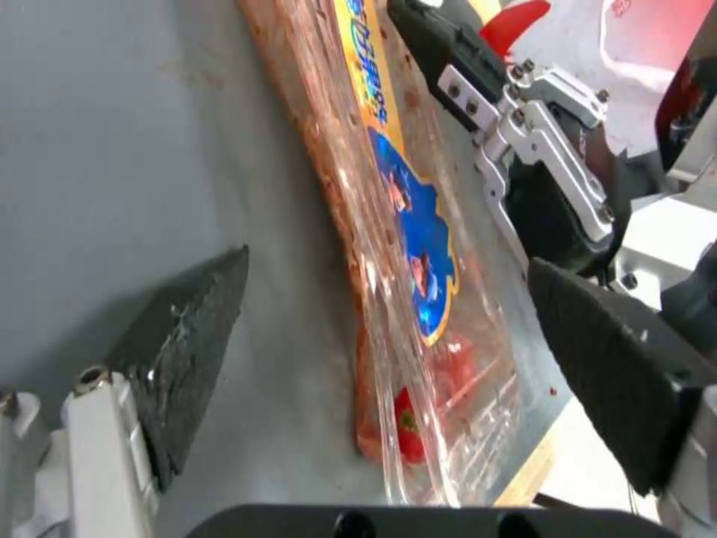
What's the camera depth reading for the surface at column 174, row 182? approximately 11.7 centimetres
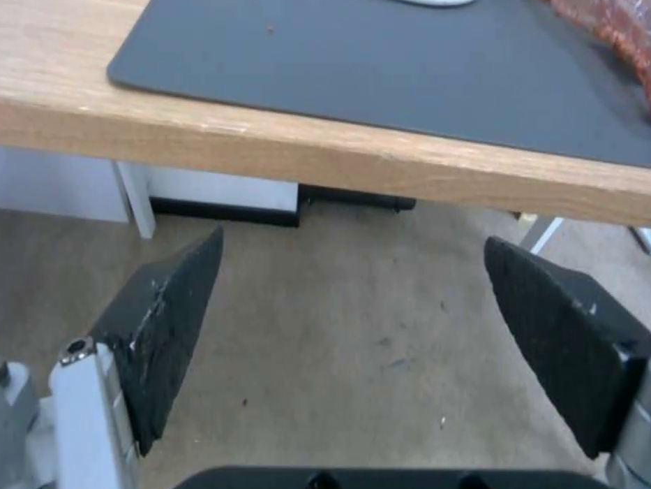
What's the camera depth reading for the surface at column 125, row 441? approximately 7.4 centimetres
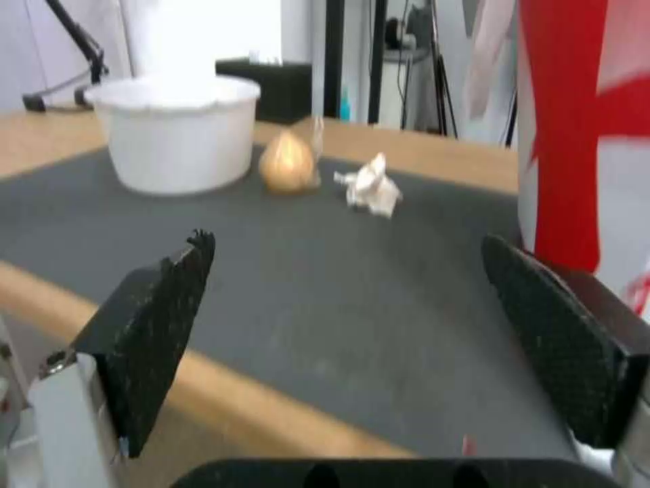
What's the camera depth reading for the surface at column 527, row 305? approximately 10.1 centimetres
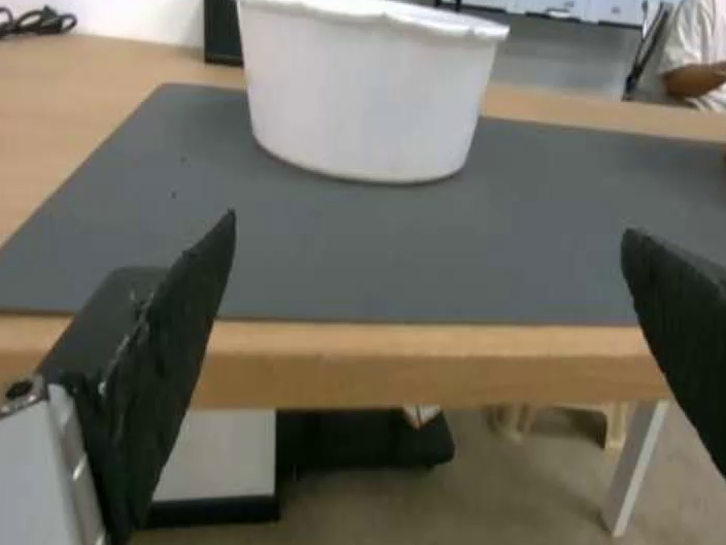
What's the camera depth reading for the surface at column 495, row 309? approximately 26.2 centimetres
